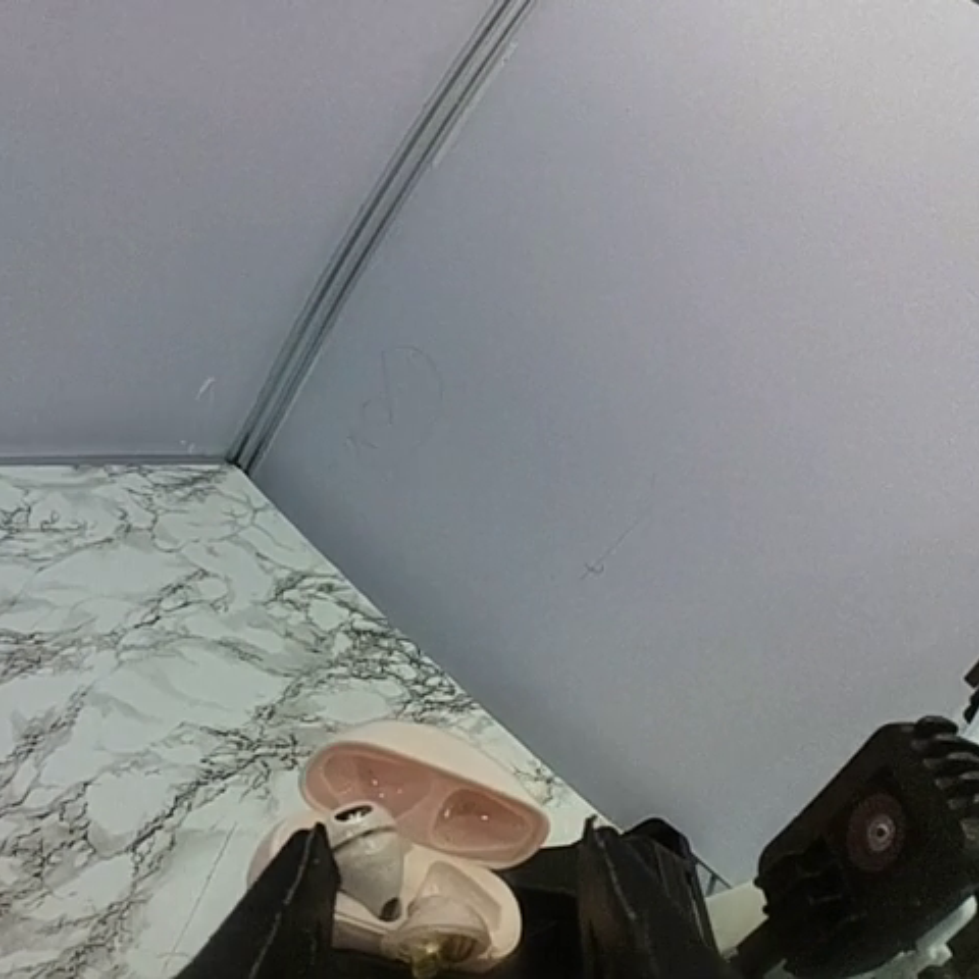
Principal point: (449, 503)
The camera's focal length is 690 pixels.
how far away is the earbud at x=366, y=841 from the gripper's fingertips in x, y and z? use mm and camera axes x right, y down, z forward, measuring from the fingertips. -15, 2, 10
